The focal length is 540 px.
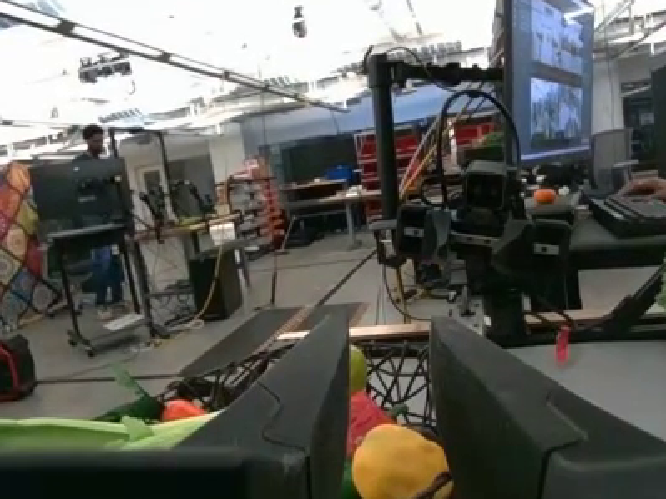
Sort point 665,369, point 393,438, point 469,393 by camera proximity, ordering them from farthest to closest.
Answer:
point 665,369
point 393,438
point 469,393

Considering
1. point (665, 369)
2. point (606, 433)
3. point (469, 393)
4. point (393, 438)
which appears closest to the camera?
point (606, 433)

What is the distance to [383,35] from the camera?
4.680 metres

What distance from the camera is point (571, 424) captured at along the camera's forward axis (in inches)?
2.49

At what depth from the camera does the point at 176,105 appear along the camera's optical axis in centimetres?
492.1

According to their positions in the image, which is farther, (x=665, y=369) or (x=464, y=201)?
(x=464, y=201)

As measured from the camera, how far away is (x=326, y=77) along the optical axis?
4.834 meters

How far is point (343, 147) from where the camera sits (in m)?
4.800

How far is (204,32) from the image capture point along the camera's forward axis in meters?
4.689

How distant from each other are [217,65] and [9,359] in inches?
113.59

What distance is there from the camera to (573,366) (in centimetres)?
52.0

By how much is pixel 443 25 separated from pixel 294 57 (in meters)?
1.316

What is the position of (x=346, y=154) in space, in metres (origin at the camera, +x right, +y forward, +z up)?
(0.120, 4.807, 0.847)

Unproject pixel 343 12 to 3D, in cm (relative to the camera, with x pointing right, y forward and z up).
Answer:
(8.7, 462.3, 204.3)

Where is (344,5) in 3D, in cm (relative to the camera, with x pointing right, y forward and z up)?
(10.1, 460.4, 209.3)

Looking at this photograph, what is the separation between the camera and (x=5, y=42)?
4.536m

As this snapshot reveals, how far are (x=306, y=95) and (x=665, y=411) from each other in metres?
4.773

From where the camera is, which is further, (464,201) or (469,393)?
(464,201)

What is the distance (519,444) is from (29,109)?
5.591 meters

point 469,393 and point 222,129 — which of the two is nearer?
point 469,393

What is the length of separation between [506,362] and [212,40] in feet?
16.759

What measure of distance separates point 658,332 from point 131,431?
50.7cm

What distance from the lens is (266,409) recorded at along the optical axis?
68 mm
